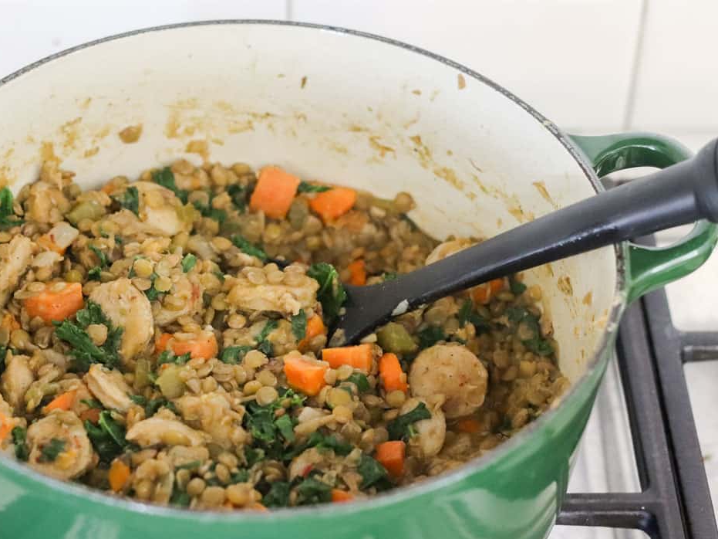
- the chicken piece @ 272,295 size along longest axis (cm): 3.3
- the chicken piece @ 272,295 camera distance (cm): 64.1
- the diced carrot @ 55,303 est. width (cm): 1.2
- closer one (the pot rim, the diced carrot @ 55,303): pot rim
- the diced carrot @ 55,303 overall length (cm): 2.2
